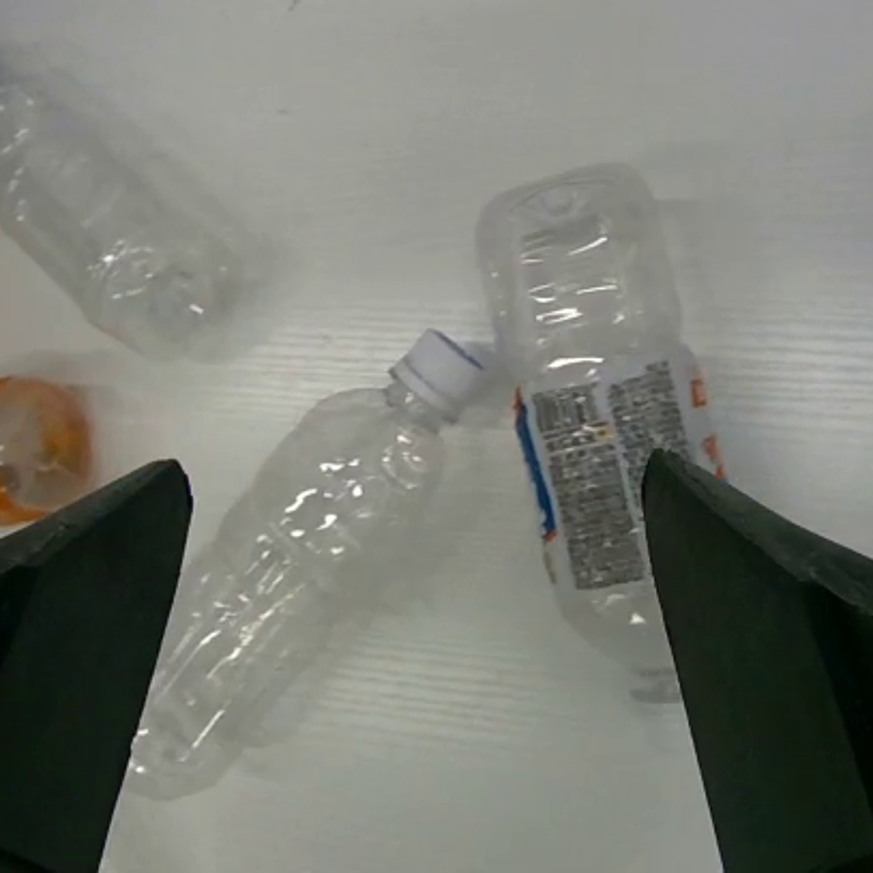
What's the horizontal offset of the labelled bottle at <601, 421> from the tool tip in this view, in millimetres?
55 mm right

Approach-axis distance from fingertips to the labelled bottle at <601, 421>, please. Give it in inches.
3.0 in

